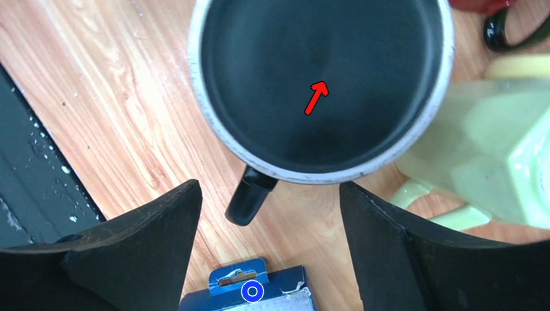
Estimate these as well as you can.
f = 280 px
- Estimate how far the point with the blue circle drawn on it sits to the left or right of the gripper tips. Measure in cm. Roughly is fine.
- Left 1 centimeter
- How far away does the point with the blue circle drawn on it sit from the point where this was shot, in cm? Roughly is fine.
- 22 centimeters
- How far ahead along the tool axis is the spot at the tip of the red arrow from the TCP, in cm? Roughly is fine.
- 1 centimeter
